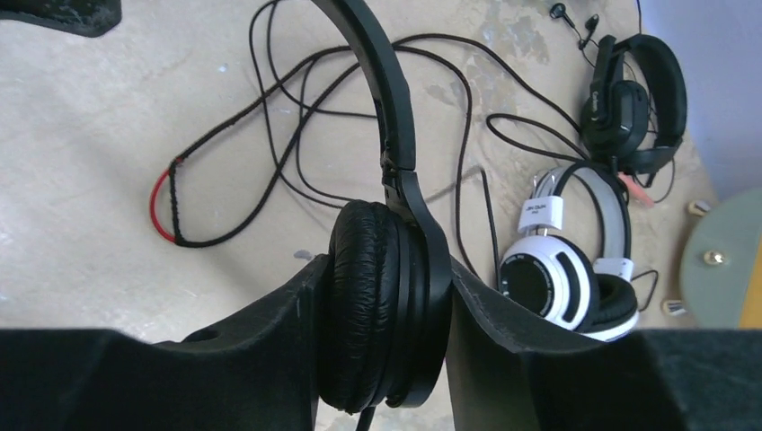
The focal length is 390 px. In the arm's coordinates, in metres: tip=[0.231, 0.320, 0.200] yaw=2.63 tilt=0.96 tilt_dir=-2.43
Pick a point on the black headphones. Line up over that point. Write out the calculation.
Black headphones: at (615, 111)
Spot straight below the gripper: (384, 261)
Offset right in the image: about 0.340 m
Offset up in the image: about 0.131 m
Image right, in the arm's axes = (cos(yaw), sin(yaw)) = (cos(2.63), sin(2.63)) = (-0.872, 0.490)
Image up, in the arm's axes = (-sin(yaw), cos(yaw)) = (-0.490, -0.872)
Move = offset right * image right + offset up * image up = 0.340 * (-0.872, 0.490) + 0.131 * (-0.490, -0.872) = (-0.361, 0.052) m
Goal = tip + move = (0.231, 0.320) + (-0.361, 0.052) = (-0.130, 0.372) m
Distance to move = sqrt((-0.361)^2 + 0.052^2) = 0.365 m
Already lined up (within 0.02 m)? 0.365 >= 0.02, so no
